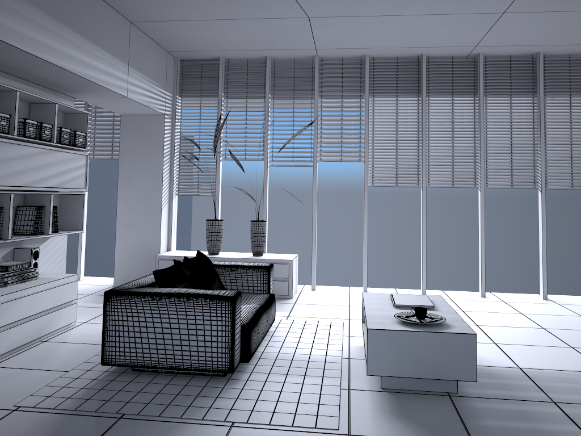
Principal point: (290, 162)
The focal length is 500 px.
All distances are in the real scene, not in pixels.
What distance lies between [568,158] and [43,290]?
599cm

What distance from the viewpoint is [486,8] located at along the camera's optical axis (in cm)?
488

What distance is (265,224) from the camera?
617 centimetres

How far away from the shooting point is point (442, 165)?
641cm

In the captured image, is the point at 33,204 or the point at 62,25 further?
the point at 33,204

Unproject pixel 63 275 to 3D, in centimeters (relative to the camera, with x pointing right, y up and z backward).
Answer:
(-203, -101, -448)

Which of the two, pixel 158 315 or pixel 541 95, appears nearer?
pixel 158 315

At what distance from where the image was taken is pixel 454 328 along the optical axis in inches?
123

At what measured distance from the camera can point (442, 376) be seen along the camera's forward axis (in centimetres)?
300

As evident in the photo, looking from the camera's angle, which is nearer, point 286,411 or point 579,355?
point 286,411

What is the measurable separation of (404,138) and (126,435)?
4.95m

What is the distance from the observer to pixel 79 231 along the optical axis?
507cm

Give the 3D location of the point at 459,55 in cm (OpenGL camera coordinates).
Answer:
(220, 138, -651)

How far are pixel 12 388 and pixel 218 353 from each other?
49.1 inches

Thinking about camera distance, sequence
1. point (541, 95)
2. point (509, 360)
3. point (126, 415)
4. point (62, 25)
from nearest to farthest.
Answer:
point (126, 415)
point (509, 360)
point (62, 25)
point (541, 95)

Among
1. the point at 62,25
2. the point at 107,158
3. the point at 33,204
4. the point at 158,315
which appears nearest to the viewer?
the point at 158,315

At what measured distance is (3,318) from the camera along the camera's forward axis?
354 cm

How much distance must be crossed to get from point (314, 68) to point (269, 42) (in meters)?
0.85

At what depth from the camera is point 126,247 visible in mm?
6433

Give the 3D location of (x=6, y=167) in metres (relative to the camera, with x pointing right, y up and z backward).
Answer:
(-2.25, -0.04, -3.96)

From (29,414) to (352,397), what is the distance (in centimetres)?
179

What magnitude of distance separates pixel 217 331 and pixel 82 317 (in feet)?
7.43

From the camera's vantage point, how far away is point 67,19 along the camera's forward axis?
4.24 meters
